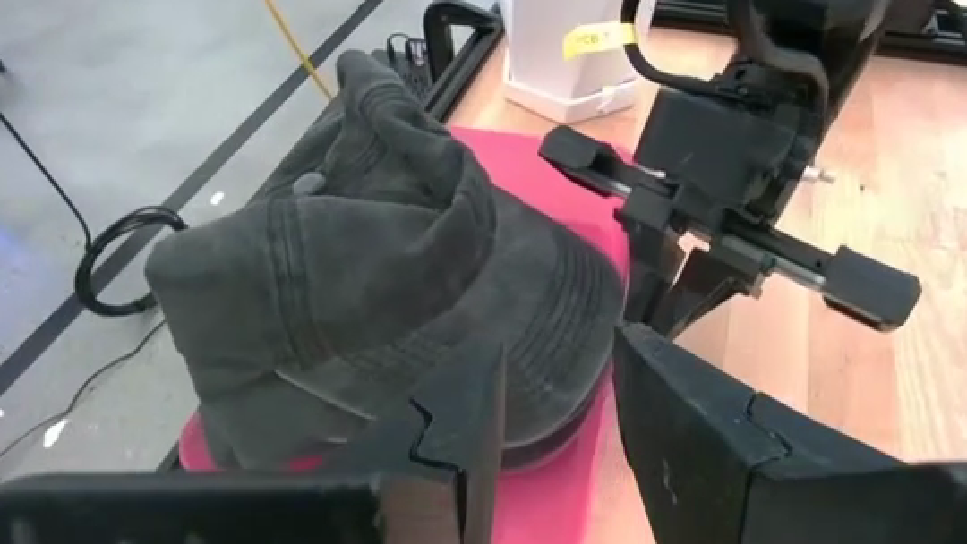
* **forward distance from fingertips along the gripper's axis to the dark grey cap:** 11.9 cm
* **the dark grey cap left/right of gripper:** Left
